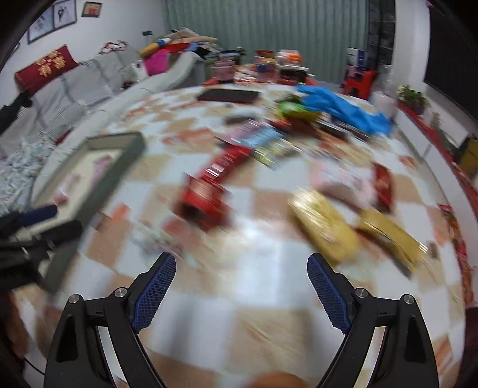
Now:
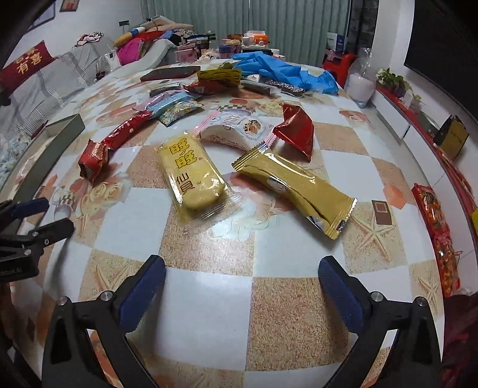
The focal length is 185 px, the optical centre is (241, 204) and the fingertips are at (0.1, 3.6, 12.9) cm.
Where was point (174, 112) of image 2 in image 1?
[274, 154]
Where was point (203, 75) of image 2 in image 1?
[292, 114]
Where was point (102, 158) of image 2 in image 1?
[217, 202]
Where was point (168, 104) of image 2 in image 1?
[262, 141]
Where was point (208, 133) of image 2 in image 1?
[326, 188]
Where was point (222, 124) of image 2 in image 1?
[341, 182]
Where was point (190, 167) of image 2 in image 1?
[335, 227]
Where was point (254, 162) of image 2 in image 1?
[371, 221]
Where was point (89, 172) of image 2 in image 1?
[202, 217]
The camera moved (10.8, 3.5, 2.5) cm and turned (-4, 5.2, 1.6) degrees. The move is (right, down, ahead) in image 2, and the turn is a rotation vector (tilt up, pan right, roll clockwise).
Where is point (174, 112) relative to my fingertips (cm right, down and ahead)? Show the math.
In image 1: (274, 154)
Lens distortion: too large to triangulate
Depth by eye ≈ 20.7 cm
Right of the camera ≈ -8.7 cm
Down from the camera ≈ -11.9 cm
From the fingertips = (right, down, depth) − fingertips = (-8.7, -11.9, 20.7) − (0.1, 3.6, 12.9) = (-8.8, -15.5, 7.8) cm
Between the fingers? no
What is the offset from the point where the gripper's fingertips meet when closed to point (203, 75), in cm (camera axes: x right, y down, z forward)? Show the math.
In image 1: (292, 114)
Lens distortion: too large to triangulate
Depth by eye ≈ 22.5 cm
Right of the camera ≈ -5.7 cm
Down from the camera ≈ -19.5 cm
From the fingertips = (right, down, depth) − fingertips = (-5.7, -19.5, 22.5) − (0.1, 3.6, 12.9) = (-5.8, -23.1, 9.6) cm
Between the fingers? no
